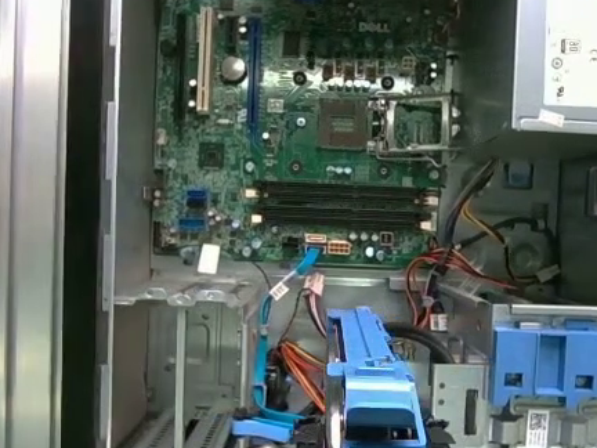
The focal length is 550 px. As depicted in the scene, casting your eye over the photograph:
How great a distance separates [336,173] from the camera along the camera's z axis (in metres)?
0.465

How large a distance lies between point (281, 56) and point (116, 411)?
12.05 inches

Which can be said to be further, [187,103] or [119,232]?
[187,103]

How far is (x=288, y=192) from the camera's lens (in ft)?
1.513

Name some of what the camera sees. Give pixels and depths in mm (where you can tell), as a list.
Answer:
- thin blue cable (261, 360)
- blue carrier (377, 441): 135 mm

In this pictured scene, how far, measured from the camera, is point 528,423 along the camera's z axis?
31.6cm

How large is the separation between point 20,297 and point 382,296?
1.047ft

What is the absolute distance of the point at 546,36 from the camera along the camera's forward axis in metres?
0.323

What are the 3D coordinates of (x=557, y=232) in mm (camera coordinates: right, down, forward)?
(226, 8, 465)

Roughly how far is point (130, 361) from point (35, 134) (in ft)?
0.717

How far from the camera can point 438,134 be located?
461 millimetres

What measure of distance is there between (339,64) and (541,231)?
8.89 inches

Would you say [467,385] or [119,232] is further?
[119,232]

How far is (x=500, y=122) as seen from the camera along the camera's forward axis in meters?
0.344

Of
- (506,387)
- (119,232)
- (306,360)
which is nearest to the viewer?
(506,387)

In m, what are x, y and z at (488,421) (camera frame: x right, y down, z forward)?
(0.114, 0.118, 0.317)

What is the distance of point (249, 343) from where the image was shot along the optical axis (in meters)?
0.361

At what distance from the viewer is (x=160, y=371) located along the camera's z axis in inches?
18.94
